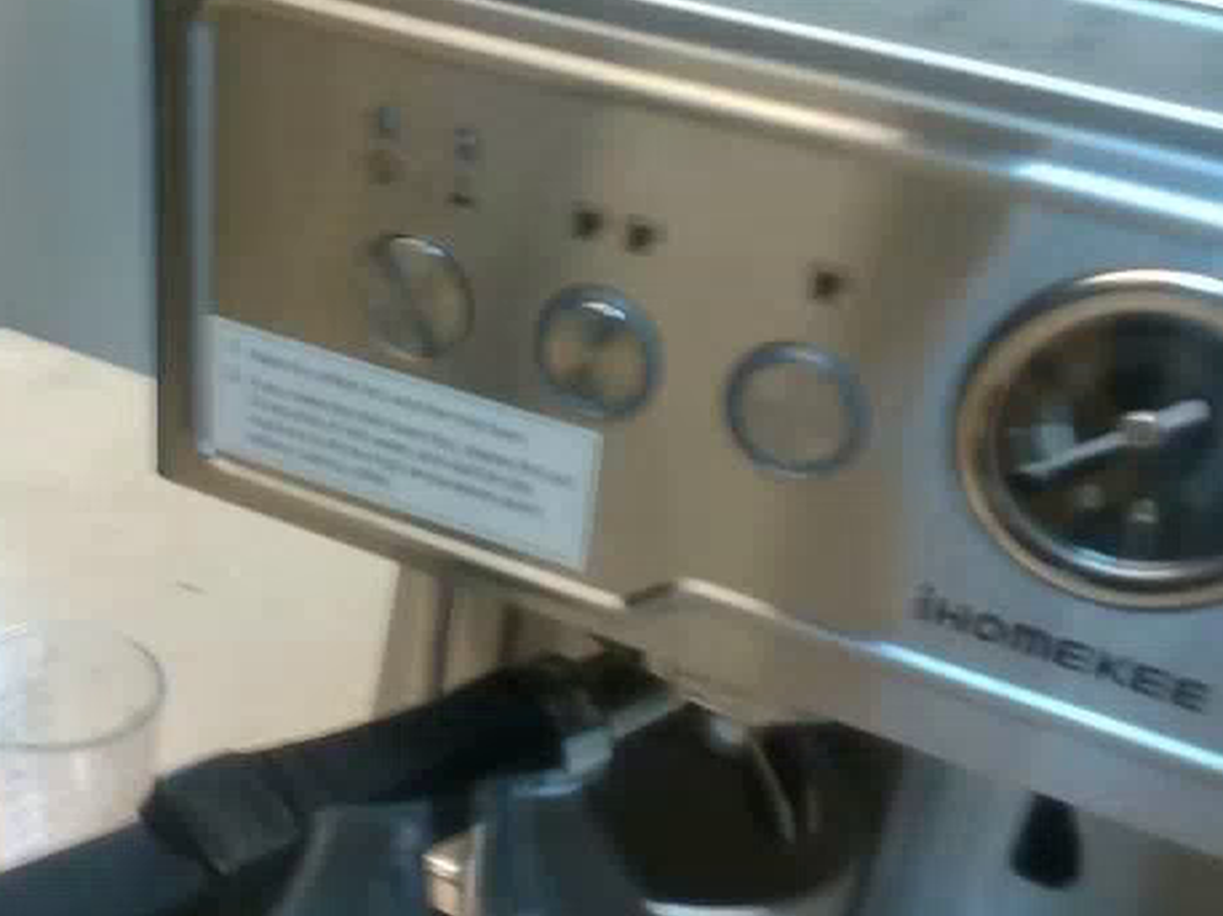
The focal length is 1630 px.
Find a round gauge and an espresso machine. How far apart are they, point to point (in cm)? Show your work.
Round gauge: at (1114, 412), depth ~ 21.3 cm
Espresso machine: at (735, 271), depth ~ 22.2 cm
Difference across the image ~ 5.1 cm
Depth difference = 22.2 - 21.3 = 0.9 cm
Total distance = sqrt(difference across the image**2 + depth difference**2) = sqrt(5.1**2 + 0.9**2) = 5.2 cm
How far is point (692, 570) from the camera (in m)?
0.25
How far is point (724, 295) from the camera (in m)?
0.22
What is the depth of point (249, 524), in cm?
68.8
